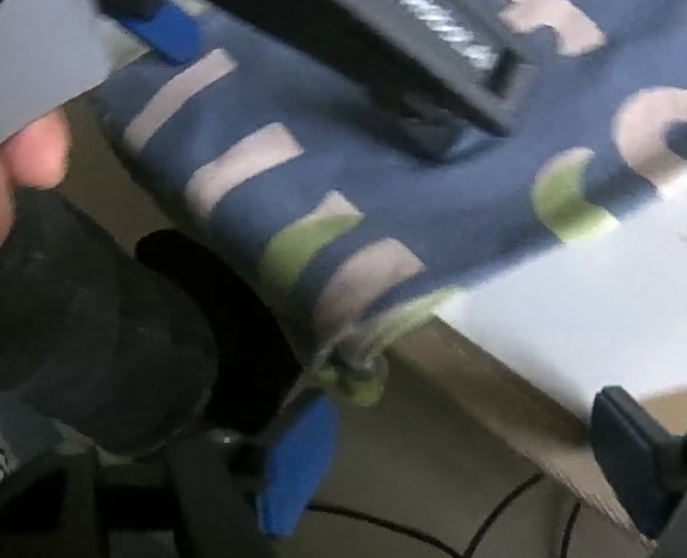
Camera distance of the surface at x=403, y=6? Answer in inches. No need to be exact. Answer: 5 inches from the camera.
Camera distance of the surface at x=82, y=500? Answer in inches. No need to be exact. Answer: 3 inches from the camera.
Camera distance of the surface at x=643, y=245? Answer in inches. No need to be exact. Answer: 7 inches from the camera.
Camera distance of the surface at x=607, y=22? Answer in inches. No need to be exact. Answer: 9 inches from the camera.
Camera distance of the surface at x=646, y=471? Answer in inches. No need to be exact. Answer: 4 inches from the camera.
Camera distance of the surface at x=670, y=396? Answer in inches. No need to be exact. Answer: 7 inches from the camera.
